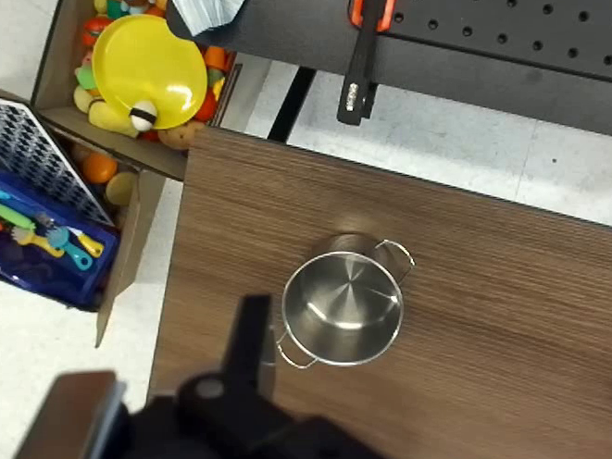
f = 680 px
Prompt: I'm trying to figure out if pixel (293,105) or pixel (323,43) is closer to the camera. Which?
Response: pixel (323,43)

Prompt: I'm trying to figure out if pixel (462,391) or pixel (22,174) is closer to the camera. Which?
Response: pixel (462,391)

Prompt: I'm trying to figure out if pixel (143,245) or pixel (555,452) is closer to the camera. Which?
Response: pixel (555,452)

Prompt: What's the distance to pixel (117,94) from the camera position? No need to be exact.
Response: 1174 mm

Prompt: Estimate the real-world distance between pixel (323,43) and pixel (117,94). No need to be exact.
Response: 728 mm

